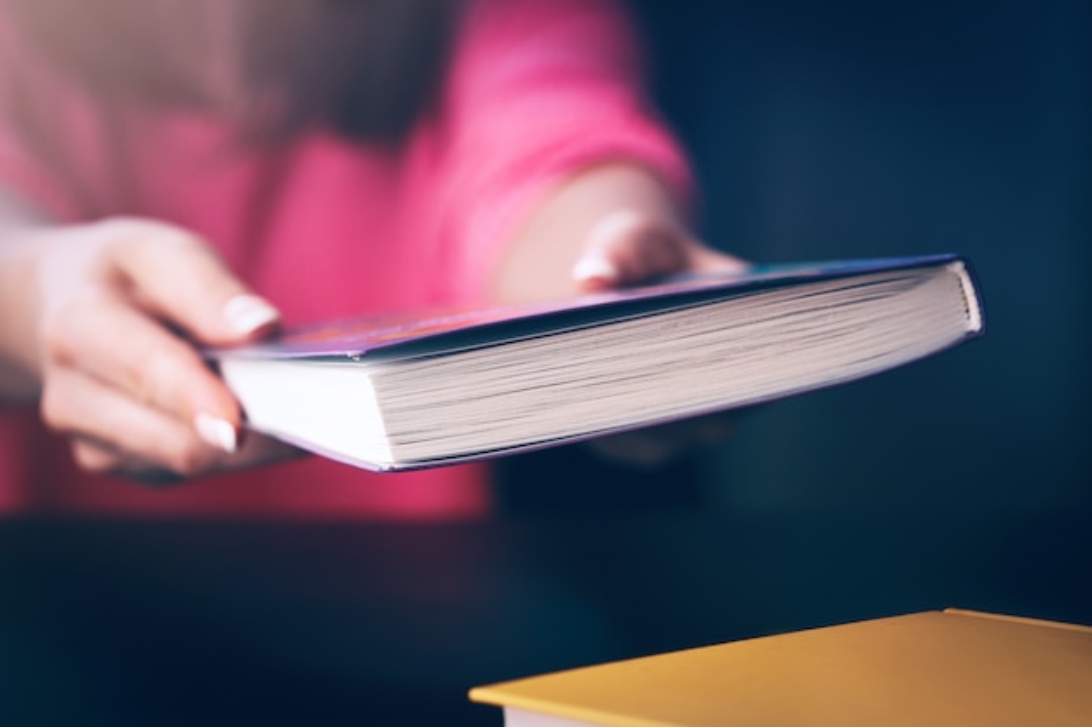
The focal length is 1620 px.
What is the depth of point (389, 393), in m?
0.409
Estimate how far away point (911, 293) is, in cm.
46.6
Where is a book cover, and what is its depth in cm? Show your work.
Position in the image: (592, 360)
Opposite edges: (246, 407), (979, 302)
Size in the image = sqrt((979 - 246)^2 + (407 - 302)^2) = 740 px
Physical size ≈ 20.0 cm
Distance from the camera = focal length * physical size / size in the image = 1620 * 20.0 / 740 = 43.8 cm
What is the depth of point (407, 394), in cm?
41.0
